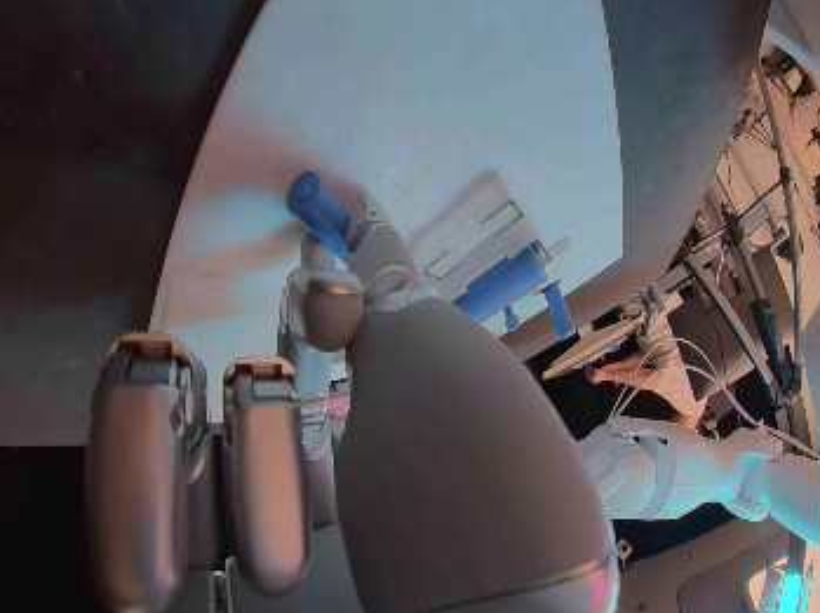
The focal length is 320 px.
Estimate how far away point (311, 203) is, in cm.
10.5
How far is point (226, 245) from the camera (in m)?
0.117
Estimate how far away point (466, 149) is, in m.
0.118
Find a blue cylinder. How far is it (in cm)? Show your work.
Position in the image: (311, 198)
Edges: (294, 181), (344, 237)
Apparent size = √((344 - 294)² + (237 - 181)²) = 75 px
Real size ≈ 2.6 cm
Distance = focal length × real size / apparent size = 320 × 2.6 / 75 = 11.1 cm
